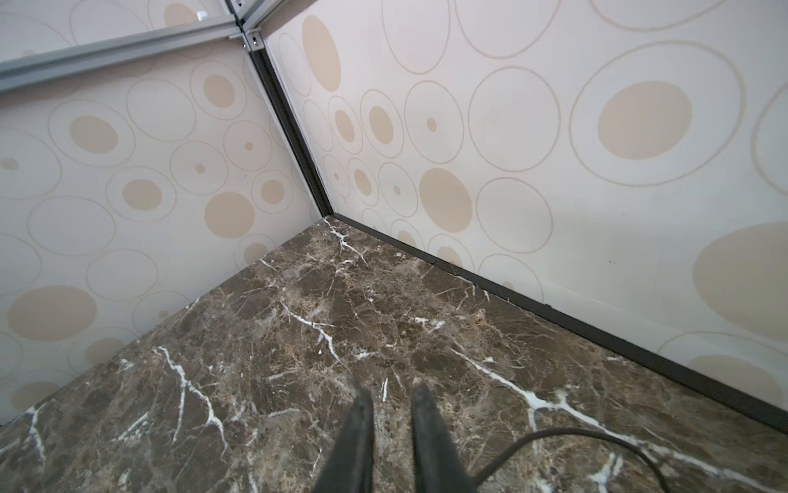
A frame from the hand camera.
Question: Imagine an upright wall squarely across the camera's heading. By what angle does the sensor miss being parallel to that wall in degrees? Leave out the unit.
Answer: 34

